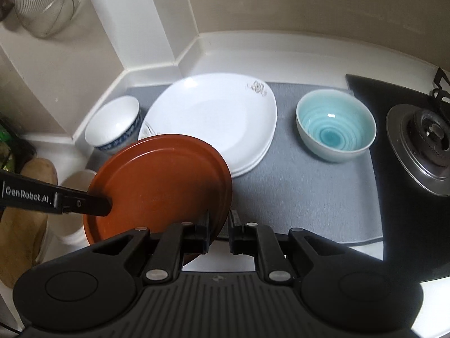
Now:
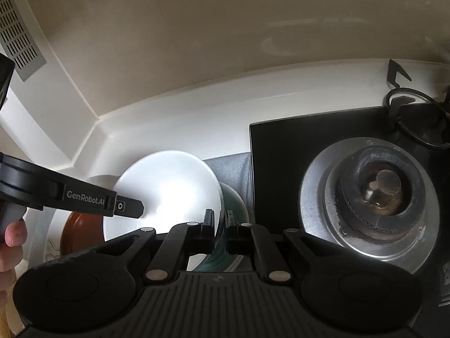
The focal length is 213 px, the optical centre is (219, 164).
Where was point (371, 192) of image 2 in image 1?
[428, 132]
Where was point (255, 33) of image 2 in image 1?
[361, 14]
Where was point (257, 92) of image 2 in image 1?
[349, 54]
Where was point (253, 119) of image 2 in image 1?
[348, 72]
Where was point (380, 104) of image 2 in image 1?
[427, 93]
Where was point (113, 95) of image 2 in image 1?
[227, 17]
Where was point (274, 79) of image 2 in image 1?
[363, 50]
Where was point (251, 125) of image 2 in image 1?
[347, 75]
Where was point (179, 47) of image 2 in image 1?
[305, 1]
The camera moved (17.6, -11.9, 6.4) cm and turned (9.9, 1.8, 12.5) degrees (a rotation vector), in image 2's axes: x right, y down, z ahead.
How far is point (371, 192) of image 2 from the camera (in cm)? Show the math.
In image 1: (428, 132)
Lens distortion: too large to triangulate
Depth: about 17.9 cm
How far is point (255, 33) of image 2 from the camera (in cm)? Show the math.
In image 1: (361, 14)
Lens distortion: too large to triangulate
Depth: about 31.4 cm
